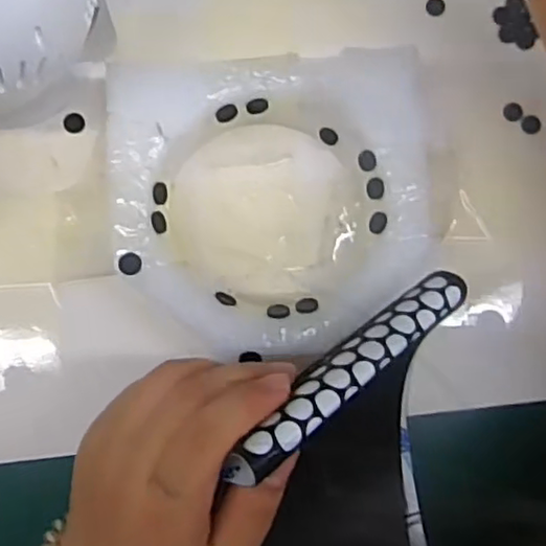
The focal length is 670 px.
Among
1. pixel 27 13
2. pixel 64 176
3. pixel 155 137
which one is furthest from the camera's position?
pixel 64 176

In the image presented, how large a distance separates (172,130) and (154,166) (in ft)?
0.06

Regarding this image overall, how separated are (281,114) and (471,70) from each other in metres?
0.12

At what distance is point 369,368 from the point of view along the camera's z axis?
0.799 ft

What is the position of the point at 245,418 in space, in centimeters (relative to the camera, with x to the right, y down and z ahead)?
(-0.9, 4.8, 22.0)

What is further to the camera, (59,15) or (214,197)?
(214,197)

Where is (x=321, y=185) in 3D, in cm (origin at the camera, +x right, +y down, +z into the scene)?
(2.5, -4.5, 34.3)

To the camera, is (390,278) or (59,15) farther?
(390,278)

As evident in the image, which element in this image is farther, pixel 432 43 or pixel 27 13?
pixel 432 43

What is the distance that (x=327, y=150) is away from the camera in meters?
0.34

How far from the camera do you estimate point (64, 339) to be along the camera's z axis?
323 mm

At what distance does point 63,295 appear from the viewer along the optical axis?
324 millimetres

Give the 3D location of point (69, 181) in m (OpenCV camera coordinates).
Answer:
(-0.101, -0.045, 0.330)

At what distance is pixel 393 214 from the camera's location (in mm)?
310

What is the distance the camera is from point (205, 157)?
336mm

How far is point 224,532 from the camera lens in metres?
0.24

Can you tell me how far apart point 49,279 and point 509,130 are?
251 millimetres

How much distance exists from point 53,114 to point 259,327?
0.490 feet

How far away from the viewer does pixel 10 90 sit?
0.26m

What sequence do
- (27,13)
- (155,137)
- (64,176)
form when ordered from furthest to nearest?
(64,176)
(155,137)
(27,13)

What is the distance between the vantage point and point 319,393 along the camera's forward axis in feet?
0.77

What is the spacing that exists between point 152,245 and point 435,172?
15.3cm

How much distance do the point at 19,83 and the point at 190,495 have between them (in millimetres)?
168
